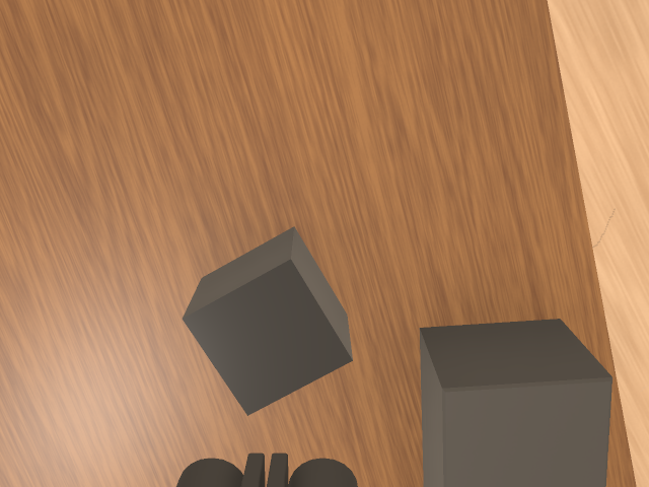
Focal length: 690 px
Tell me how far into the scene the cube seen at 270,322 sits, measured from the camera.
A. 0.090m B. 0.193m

B

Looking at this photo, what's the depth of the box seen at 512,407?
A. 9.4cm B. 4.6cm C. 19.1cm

C

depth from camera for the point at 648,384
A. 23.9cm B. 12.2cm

A

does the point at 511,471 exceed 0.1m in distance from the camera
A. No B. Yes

B

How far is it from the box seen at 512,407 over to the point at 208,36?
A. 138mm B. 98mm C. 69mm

A

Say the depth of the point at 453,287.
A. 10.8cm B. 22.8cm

B

